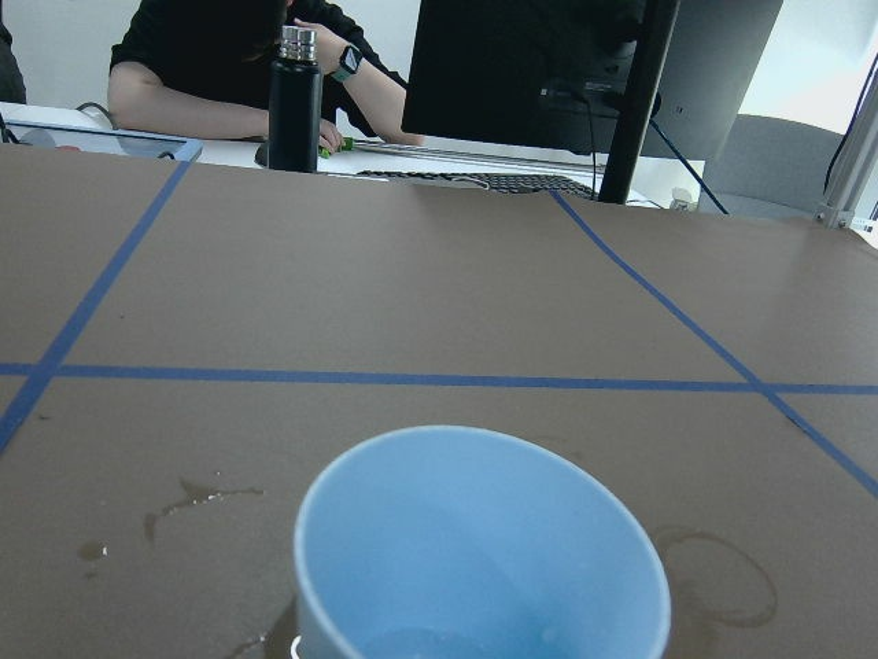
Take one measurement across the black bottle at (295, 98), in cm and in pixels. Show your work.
Actual size ≈ 7.0 cm
Edges: (269, 97), (321, 100)
Size in pixels = √((321 - 269)² + (100 - 97)²) = 52 px
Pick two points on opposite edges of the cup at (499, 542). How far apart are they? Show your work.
Actual size ≈ 8.3 cm
Edges: (294, 542), (650, 542)
Size in pixels = 650 - 294 = 356 px
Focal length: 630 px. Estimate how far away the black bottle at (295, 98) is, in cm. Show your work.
Depth = focal length · actual size / size in pixels = 630 · 7.0 / 52 = 84.8 cm
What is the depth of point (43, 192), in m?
0.508
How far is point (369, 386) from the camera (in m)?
0.331
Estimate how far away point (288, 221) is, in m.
0.537
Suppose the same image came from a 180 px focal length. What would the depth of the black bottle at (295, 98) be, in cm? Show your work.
Depth = focal length · actual size / size in pixels = 180 · 7.0 / 52 = 24.2 cm
